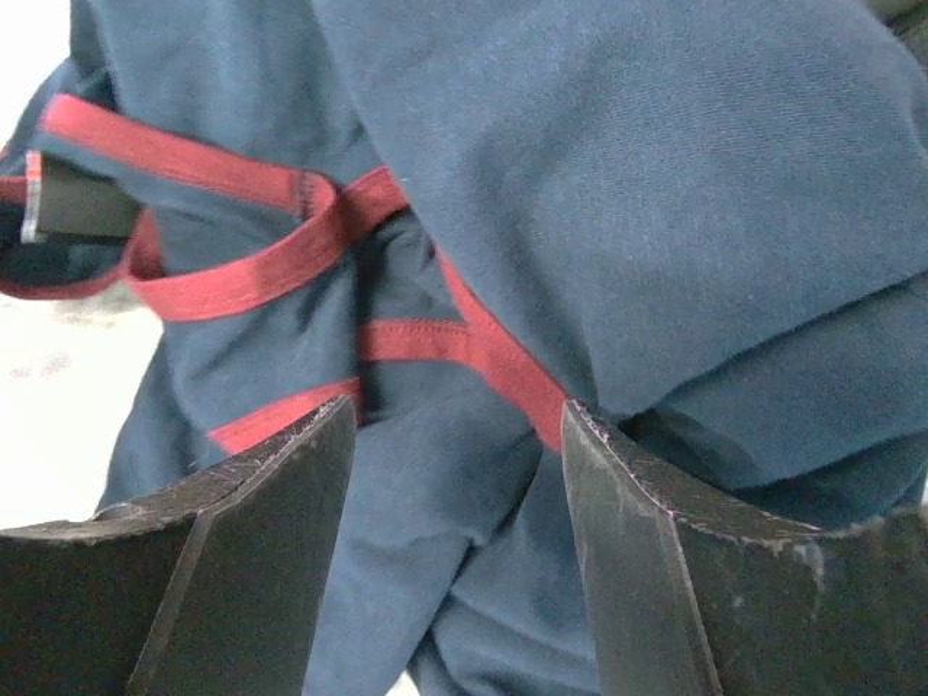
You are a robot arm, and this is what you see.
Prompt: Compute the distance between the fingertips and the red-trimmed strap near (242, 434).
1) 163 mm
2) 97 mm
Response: 2) 97 mm

